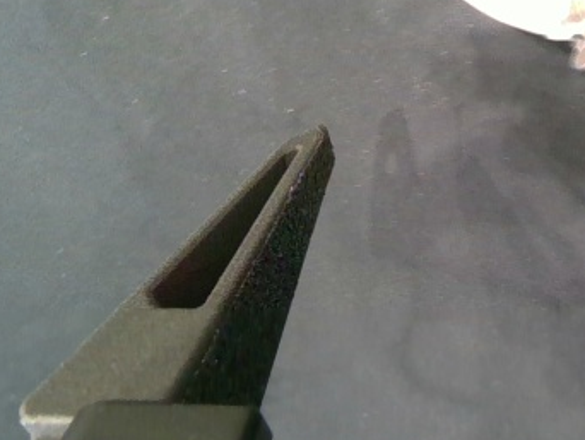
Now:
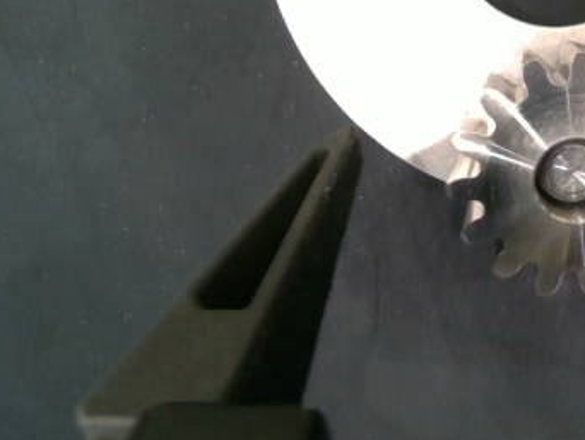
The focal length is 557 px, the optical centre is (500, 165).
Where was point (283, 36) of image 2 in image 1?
out of view
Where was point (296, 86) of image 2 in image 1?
out of view
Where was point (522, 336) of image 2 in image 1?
[584, 174]
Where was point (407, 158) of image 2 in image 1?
[485, 7]
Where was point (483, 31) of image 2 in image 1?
out of view
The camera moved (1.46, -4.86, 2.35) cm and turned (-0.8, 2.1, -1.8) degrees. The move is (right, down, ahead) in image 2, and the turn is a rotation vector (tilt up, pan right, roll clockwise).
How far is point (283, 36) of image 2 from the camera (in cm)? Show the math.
Match in image 1: out of view, so can't triangulate
Estimated depth: about 14.2 cm
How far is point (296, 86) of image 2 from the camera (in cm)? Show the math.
Match in image 1: out of view, so can't triangulate
Estimated depth: about 14.5 cm
